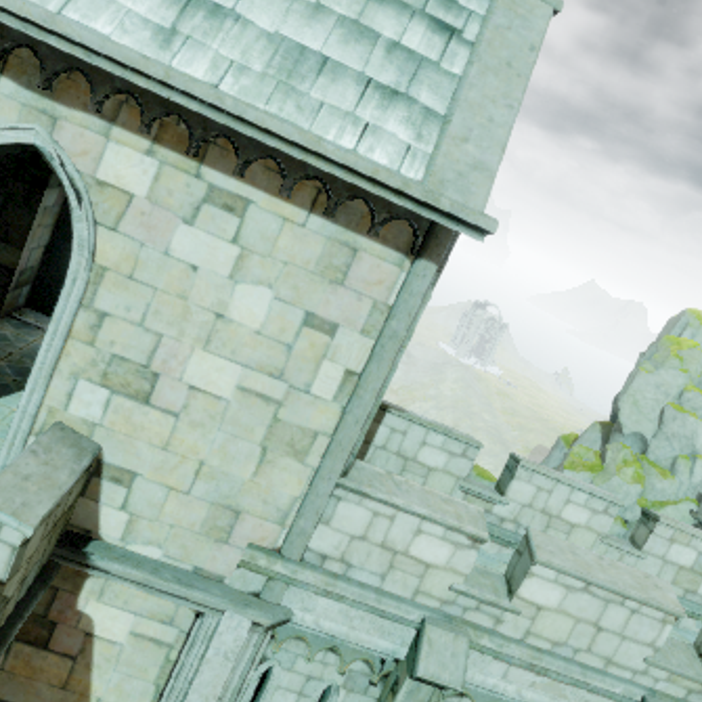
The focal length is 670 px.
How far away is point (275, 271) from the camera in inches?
315

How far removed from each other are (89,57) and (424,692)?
8.63m

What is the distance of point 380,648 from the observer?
30.6 feet

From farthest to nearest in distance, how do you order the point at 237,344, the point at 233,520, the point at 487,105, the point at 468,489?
the point at 468,489 > the point at 233,520 > the point at 237,344 > the point at 487,105

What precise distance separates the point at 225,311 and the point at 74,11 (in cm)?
350

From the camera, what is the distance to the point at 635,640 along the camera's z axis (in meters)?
9.46

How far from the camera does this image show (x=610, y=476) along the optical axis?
4636cm

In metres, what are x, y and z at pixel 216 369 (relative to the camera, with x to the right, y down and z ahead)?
(-1.61, 0.19, 8.29)

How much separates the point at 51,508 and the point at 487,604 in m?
5.64

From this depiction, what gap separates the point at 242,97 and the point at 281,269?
2018 mm

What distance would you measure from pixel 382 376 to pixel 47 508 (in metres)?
3.85

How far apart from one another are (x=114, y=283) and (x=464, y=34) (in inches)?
200

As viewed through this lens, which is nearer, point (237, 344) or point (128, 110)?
point (128, 110)

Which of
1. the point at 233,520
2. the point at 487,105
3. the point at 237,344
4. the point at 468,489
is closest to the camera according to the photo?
the point at 487,105

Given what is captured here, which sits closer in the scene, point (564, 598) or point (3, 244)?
point (564, 598)

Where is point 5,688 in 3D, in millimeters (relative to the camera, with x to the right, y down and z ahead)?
(-4471, 4342, 9387)

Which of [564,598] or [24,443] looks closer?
[24,443]

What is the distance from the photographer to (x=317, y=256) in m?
7.95

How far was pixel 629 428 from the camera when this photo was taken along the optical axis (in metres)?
48.9

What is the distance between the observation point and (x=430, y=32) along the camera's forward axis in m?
7.57

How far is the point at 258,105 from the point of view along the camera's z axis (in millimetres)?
6918

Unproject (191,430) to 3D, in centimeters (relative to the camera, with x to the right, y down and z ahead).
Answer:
(-194, 94, 849)

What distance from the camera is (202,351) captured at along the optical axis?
8220mm
